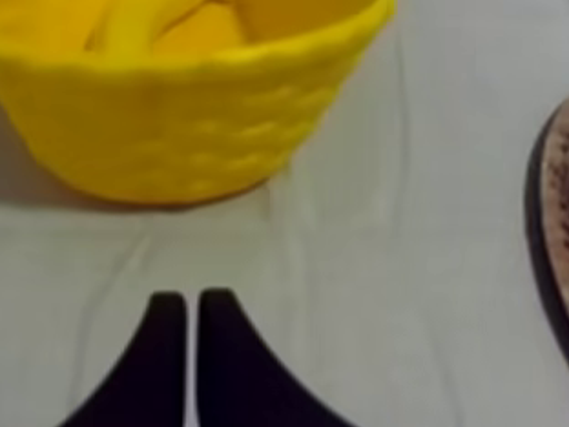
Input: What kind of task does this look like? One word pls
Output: Manipulation
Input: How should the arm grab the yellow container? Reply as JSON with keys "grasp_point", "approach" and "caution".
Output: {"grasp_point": "rim", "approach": "from above, one finger inside the wall and one outside", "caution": "keep it level so the contents don't spill"}
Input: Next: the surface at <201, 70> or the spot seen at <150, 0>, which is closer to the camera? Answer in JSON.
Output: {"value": "surface at <201, 70>"}
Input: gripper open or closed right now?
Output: Closed, or very nearly
